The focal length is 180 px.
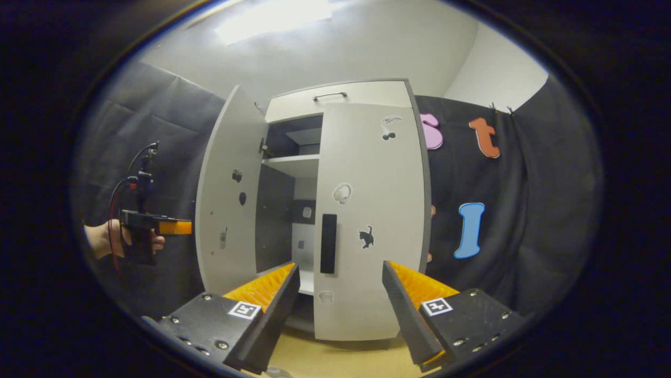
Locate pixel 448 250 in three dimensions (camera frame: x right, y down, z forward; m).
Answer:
(0.545, 0.335, 0.650)

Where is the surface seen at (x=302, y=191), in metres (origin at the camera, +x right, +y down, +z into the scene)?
(-0.154, 0.014, 0.790)

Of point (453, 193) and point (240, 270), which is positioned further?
point (453, 193)

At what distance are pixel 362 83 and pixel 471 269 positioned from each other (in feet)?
3.57

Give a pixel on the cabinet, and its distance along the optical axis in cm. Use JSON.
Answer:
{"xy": [337, 98], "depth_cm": 50.3}

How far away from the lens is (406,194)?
1.289ft

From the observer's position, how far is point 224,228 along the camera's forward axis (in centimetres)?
36.9

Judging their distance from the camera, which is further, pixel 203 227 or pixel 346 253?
pixel 346 253

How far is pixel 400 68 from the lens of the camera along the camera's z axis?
1304 mm

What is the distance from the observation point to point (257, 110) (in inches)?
18.57

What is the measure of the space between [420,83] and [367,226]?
208.2 centimetres

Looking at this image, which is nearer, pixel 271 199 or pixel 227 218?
pixel 227 218

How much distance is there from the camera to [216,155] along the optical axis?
1.110 ft

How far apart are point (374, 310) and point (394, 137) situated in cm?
53.7

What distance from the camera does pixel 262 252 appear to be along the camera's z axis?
536 mm

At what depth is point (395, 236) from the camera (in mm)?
382

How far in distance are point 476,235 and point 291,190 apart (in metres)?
0.95

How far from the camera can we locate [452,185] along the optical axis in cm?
67.8
